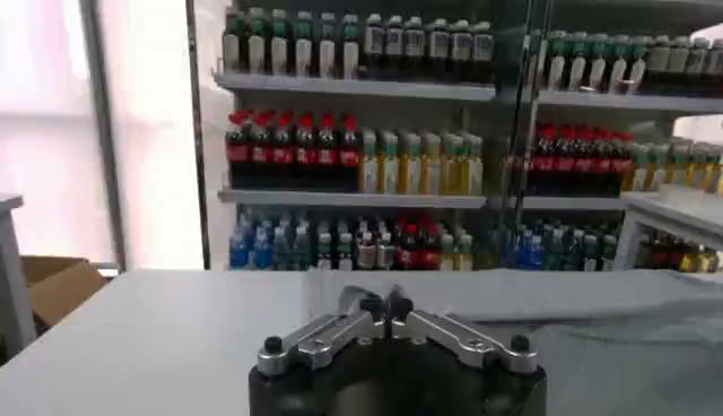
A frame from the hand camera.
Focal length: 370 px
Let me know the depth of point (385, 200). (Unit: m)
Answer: I'd estimate 1.232 metres.
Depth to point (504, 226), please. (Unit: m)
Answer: About 1.194 metres.
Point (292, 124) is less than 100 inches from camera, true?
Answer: Yes.
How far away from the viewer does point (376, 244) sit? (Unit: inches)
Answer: It's roughly 50.7 inches from the lens.
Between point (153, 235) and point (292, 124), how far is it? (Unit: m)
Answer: Roughly 1.103 metres in a straight line.
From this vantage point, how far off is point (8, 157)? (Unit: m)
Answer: 1.699 metres, roughly.
